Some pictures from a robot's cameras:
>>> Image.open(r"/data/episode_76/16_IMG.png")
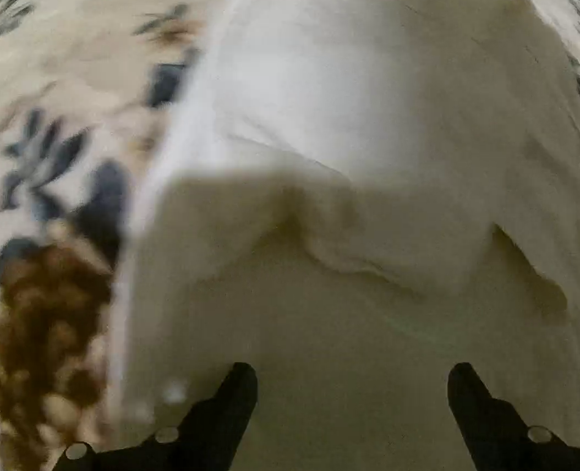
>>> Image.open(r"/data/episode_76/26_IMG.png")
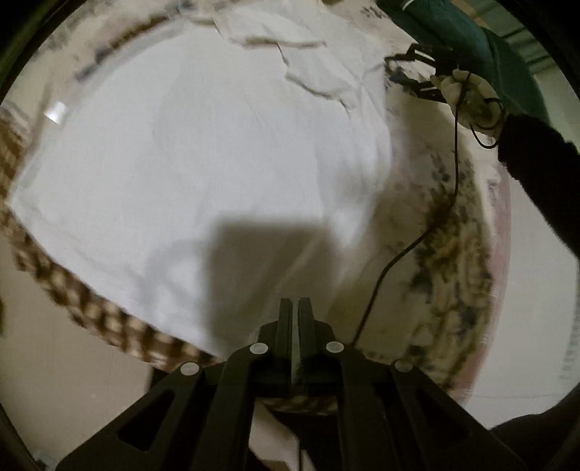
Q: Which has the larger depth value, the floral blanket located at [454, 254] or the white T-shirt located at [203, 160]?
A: the floral blanket
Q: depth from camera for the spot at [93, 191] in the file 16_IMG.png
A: 14.4 cm
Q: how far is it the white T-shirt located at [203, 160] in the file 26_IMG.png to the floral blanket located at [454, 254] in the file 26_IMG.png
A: 41.6 cm
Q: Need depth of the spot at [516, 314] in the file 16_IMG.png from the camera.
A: 14.8 cm
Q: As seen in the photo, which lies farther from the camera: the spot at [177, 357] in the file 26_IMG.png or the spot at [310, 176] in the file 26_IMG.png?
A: the spot at [310, 176] in the file 26_IMG.png
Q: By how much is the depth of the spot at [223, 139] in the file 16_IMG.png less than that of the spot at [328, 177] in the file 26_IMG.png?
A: 9.3 cm
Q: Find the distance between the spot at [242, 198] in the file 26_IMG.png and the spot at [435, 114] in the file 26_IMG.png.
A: 46.2 cm
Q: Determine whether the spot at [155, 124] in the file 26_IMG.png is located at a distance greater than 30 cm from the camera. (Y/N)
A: N
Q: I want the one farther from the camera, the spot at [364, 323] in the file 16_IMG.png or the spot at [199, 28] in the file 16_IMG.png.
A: the spot at [199, 28] in the file 16_IMG.png
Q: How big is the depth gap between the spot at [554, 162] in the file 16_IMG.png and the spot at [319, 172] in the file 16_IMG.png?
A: 3.3 cm
